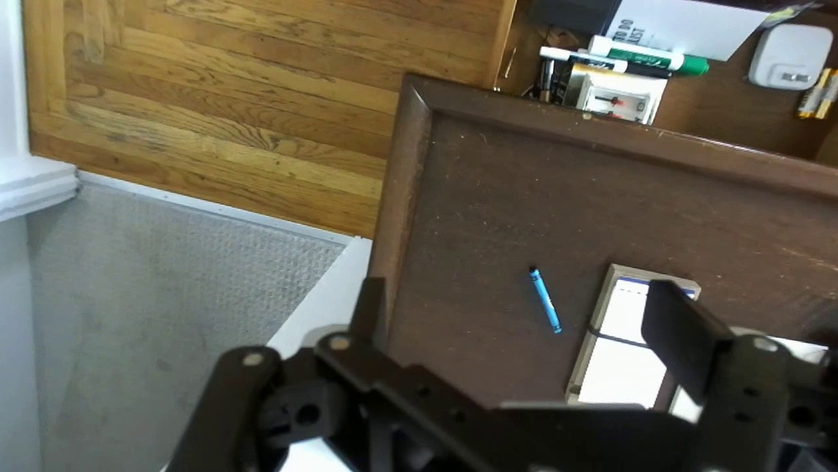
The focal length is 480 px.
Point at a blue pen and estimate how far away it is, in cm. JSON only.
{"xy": [533, 271], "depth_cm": 47.7}
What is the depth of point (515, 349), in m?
0.510
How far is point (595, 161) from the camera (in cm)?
43.6
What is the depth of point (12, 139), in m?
1.274
